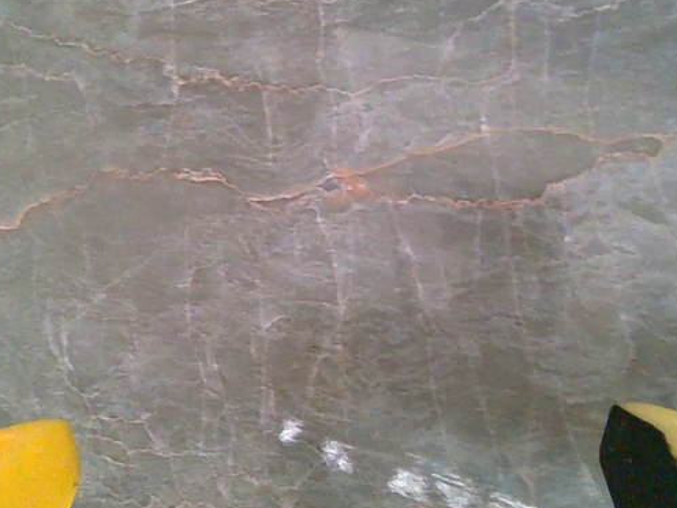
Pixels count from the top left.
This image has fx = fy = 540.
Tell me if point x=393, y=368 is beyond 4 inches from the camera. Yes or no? Yes
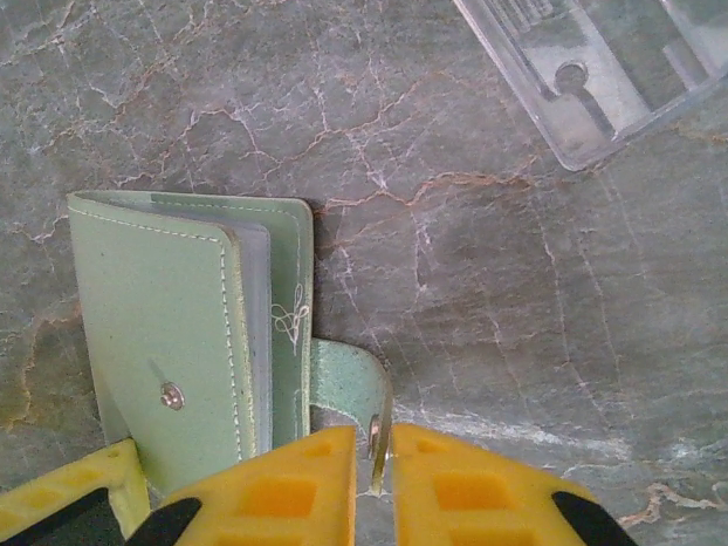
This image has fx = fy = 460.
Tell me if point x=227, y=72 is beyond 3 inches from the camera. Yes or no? Yes
